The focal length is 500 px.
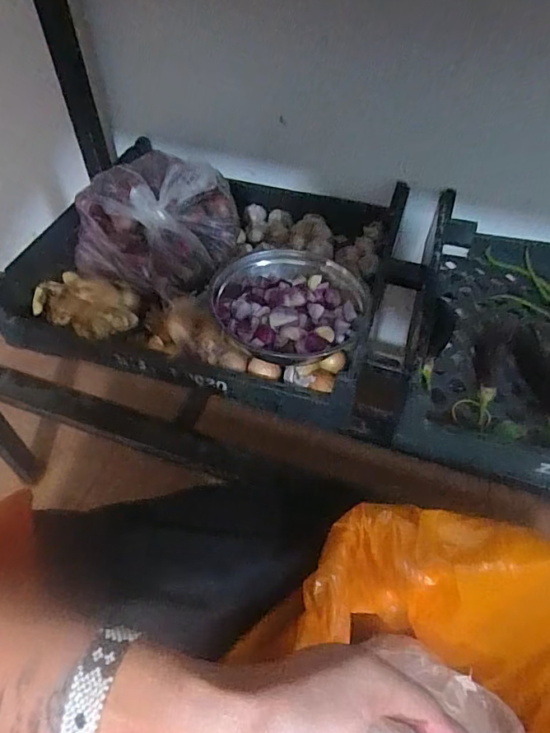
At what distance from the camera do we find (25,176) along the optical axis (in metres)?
1.182

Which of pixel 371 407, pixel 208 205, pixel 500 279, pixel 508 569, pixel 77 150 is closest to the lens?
pixel 508 569

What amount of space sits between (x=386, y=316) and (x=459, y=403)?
30.6 cm

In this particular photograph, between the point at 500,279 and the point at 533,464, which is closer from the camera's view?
the point at 533,464

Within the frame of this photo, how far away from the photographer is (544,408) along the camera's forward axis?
0.724 meters

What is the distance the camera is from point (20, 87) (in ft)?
3.240

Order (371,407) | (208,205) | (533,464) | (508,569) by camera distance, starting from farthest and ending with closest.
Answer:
(208,205), (371,407), (533,464), (508,569)

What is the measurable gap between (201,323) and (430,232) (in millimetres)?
516

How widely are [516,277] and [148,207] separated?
67.1 centimetres

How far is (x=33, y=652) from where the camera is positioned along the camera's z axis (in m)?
0.230

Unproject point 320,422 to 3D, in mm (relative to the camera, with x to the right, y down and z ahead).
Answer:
(65, 80, 713)

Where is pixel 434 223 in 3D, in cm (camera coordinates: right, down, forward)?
(30.7, -27.6, 96.8)

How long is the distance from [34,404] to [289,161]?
2.167ft

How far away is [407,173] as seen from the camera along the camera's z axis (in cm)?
92.8

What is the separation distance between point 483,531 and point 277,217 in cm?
70.0

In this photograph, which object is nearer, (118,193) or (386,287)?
(118,193)

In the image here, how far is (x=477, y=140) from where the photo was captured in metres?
0.845

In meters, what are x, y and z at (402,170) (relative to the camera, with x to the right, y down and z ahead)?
(0.234, -0.360, 0.923)

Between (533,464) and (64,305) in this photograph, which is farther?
(64,305)

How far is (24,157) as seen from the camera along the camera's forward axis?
3.723 feet

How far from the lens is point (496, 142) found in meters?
0.839

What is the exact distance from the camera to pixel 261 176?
1018mm

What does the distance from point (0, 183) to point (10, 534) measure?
1116mm
